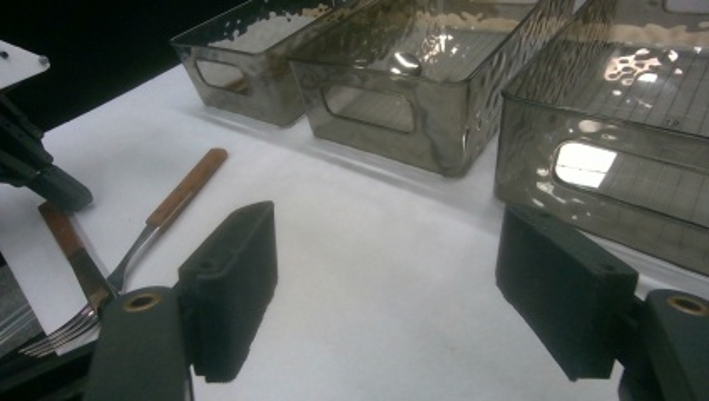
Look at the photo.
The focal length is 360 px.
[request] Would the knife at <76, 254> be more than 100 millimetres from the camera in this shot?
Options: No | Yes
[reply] Yes
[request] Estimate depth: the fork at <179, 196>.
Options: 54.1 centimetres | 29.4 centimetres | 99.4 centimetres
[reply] 29.4 centimetres
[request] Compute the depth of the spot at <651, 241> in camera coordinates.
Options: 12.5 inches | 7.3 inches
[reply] 7.3 inches
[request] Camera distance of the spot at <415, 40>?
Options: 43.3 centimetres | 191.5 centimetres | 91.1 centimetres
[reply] 43.3 centimetres
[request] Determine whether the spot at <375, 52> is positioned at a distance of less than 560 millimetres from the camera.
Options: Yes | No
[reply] Yes
